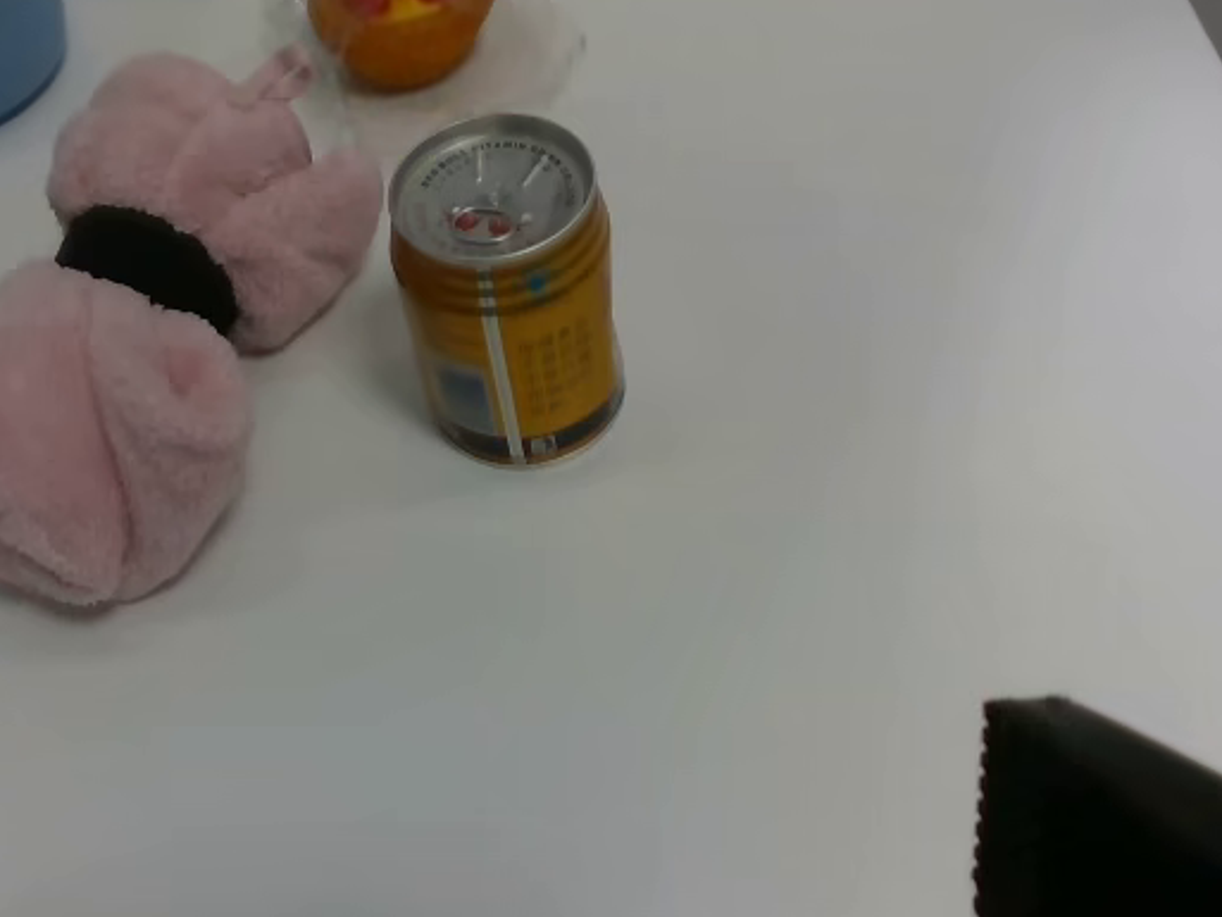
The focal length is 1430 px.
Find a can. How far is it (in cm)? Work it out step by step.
Pixel: (506, 287)
Edges: (489, 115), (519, 464)
Apparent span = sqrt((519 - 489)^2 + (464 - 115)^2) = 350 px
Physical span: about 10.0 cm
Depth = focal length * physical span / apparent span = 1430 * 10.0 / 350 = 40.9 cm
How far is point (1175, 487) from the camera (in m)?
0.40
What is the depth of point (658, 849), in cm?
35.3
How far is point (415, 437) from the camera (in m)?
0.45
